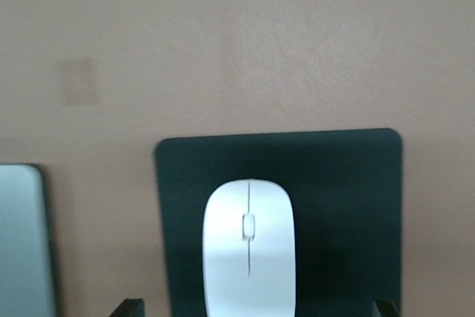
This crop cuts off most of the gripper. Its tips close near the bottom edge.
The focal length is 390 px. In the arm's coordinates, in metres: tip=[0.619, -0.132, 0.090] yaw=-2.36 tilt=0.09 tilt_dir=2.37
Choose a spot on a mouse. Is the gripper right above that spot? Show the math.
Mouse: at (248, 216)
Spot straight below the gripper: (267, 239)
Offset right in the picture ≈ -0.012 m
Offset up in the picture ≈ 0.015 m
Picture right, in the arm's axes = (cos(yaw), sin(yaw)) = (cos(-2.36), sin(-2.36)) = (-0.710, -0.704)
Picture up, in the arm's axes = (-sin(yaw), cos(yaw)) = (0.704, -0.710)
Move = offset right × picture right + offset up × picture up = -0.012 × (-0.710, -0.704) + 0.015 × (0.704, -0.710) = (0.019, -0.002) m
Goal = tip + move = (0.619, -0.132) + (0.019, -0.002) = (0.638, -0.134) m
Length of the move = √(0.019² + (-0.002)²) = 0.019 m
Lined up (within 0.02 m)? 0.019 < 0.02, so yes
